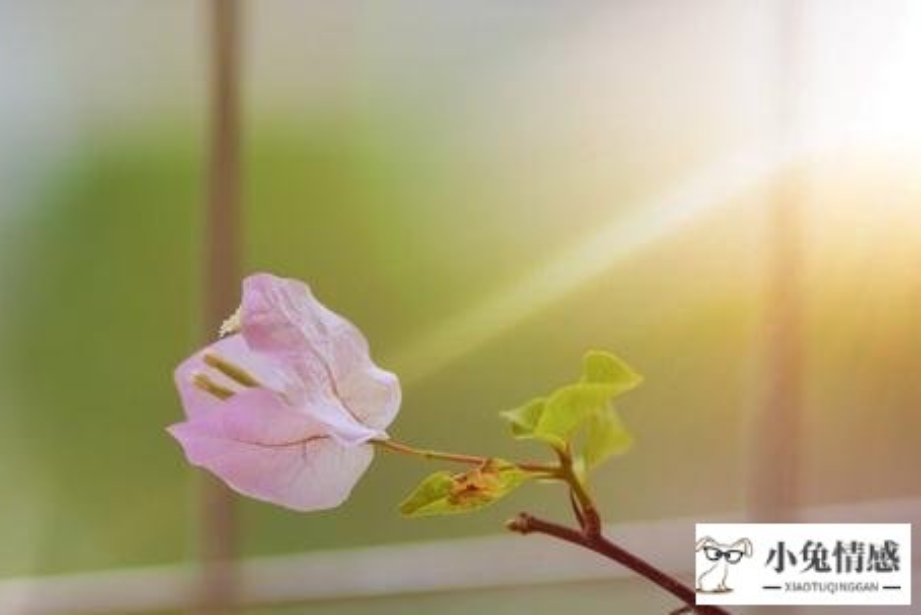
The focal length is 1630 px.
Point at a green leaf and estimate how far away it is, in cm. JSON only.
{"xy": [581, 411], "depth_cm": 26.2}
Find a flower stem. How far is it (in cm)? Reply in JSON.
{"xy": [457, 457], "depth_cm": 28.7}
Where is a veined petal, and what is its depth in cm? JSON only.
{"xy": [272, 451], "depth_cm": 26.9}
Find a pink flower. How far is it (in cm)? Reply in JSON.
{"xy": [285, 398], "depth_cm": 26.6}
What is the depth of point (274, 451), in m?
0.269
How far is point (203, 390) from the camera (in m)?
0.274
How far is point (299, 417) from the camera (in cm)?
26.7
